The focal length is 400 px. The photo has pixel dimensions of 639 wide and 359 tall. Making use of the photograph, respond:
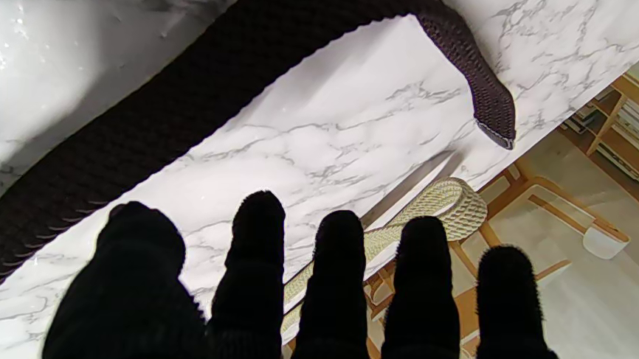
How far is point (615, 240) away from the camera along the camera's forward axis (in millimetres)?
566

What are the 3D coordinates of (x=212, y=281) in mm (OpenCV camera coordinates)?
(-76, 73, 287)

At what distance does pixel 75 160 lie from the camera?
13.3 cm

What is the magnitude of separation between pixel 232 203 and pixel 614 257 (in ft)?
1.926

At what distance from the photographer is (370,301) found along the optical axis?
2.270 ft

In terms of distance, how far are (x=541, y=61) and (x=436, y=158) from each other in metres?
0.099

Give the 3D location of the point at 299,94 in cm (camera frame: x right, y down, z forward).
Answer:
(-0.9, -3.7, 18.0)

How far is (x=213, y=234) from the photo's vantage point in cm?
23.7

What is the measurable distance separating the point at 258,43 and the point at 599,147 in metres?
0.662

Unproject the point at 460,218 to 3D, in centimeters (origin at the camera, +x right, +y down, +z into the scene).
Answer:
(10.8, 3.0, 30.6)

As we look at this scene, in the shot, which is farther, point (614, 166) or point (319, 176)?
point (614, 166)

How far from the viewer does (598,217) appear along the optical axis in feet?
1.921

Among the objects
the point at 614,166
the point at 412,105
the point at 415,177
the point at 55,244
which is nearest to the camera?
the point at 55,244

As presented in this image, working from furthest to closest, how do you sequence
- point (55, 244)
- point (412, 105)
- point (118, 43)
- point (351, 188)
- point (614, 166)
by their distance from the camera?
point (614, 166) → point (351, 188) → point (412, 105) → point (55, 244) → point (118, 43)

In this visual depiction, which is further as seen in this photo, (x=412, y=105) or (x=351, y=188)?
(x=351, y=188)

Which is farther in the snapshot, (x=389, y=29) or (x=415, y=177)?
(x=415, y=177)

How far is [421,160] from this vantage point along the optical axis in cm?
31.2

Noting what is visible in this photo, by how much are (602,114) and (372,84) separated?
59.6cm

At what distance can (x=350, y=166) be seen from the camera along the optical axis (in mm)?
259

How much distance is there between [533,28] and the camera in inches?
9.39

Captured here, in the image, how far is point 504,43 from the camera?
0.234m

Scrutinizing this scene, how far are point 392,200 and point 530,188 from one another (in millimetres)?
398

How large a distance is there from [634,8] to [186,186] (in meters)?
0.331
